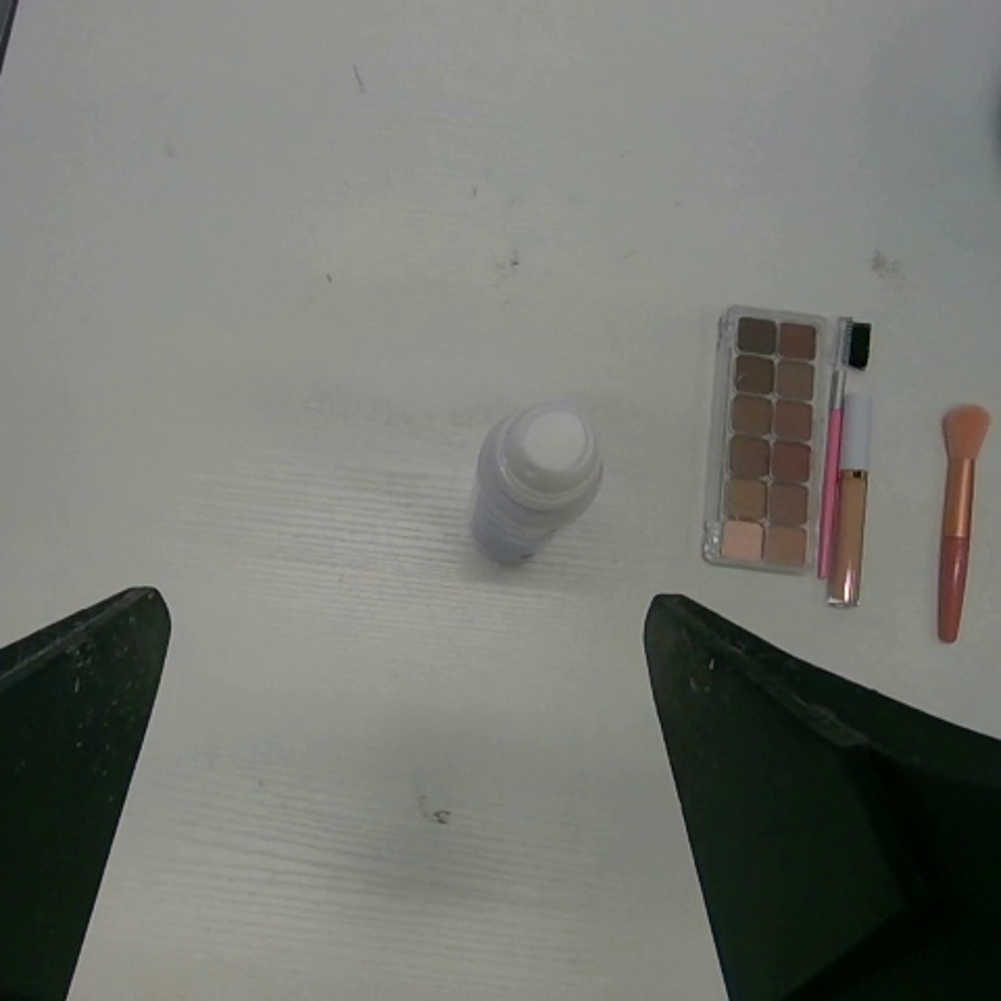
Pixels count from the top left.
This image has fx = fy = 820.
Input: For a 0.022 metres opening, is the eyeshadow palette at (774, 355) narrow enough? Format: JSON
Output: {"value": false}
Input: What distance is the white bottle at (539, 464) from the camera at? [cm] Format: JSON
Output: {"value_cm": 24.3}
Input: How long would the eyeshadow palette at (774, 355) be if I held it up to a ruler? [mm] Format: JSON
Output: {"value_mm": 131}
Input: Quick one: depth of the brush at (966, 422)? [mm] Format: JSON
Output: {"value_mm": 400}
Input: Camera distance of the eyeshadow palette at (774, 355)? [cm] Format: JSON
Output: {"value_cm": 40.8}
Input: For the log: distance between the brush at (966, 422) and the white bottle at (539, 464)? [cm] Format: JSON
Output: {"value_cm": 28.2}
